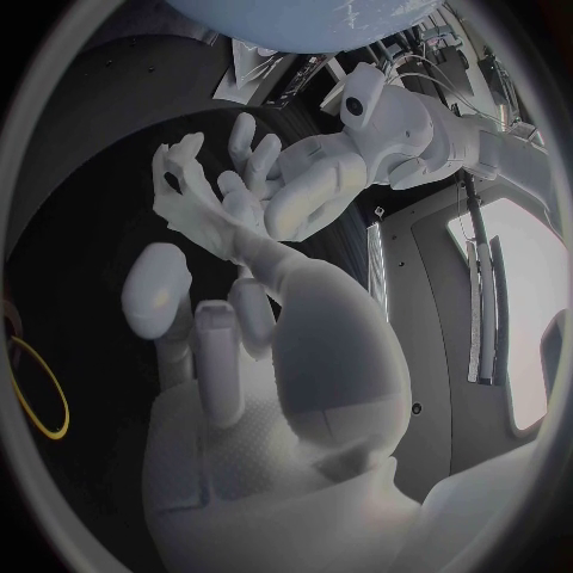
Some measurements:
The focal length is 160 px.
I'd like the distance from the camera to point [201, 153].
[1] 12.9 in [2] 21.2 in
[2]
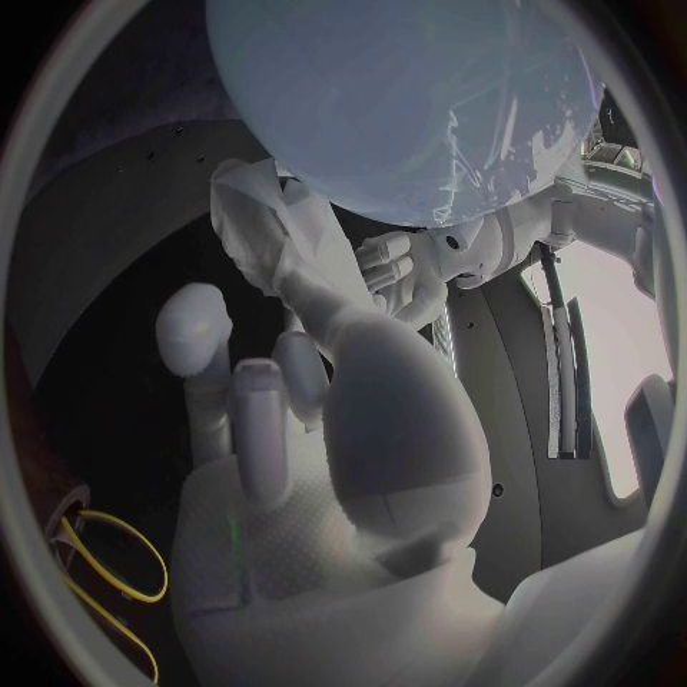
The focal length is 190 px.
I'd like the distance from the camera to point [474, 397].
[1] 53.2 in [2] 33.9 in
[1]
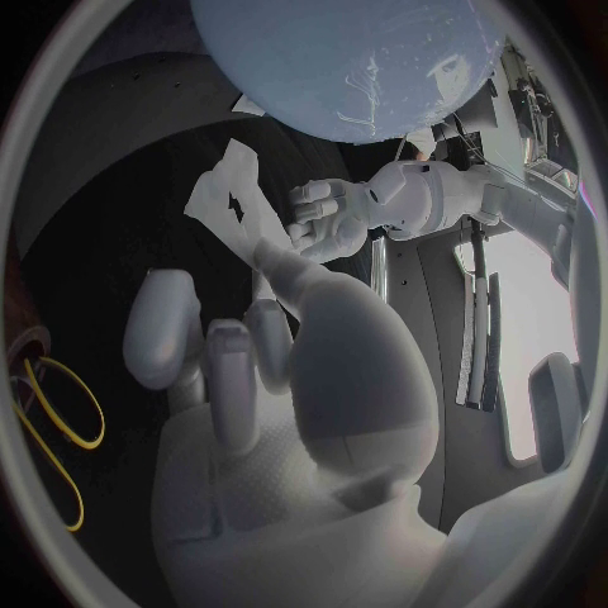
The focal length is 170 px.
I'd like the distance from the camera to point [397, 308].
[1] 67.0 in [2] 38.9 in
[1]
